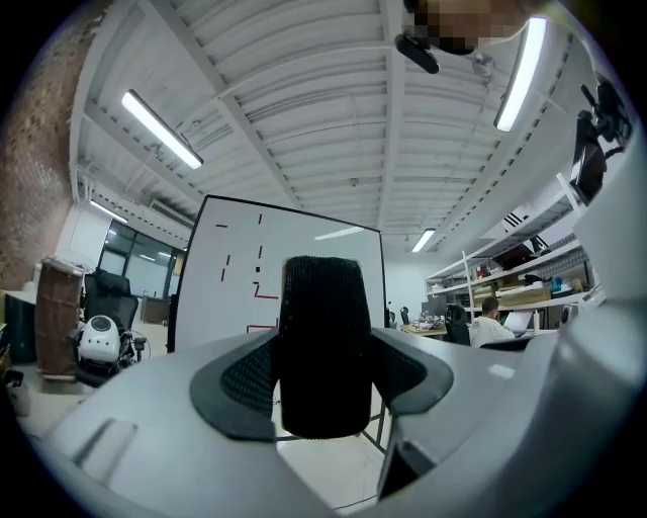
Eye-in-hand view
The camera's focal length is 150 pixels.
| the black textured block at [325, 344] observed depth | 8.3 centimeters |
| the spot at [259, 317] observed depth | 68.7 centimeters |
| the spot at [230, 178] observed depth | 208.9 centimeters |
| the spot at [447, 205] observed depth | 242.4 centimeters |
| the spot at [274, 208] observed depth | 87.0 centimeters |
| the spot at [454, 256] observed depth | 368.4 centimeters |
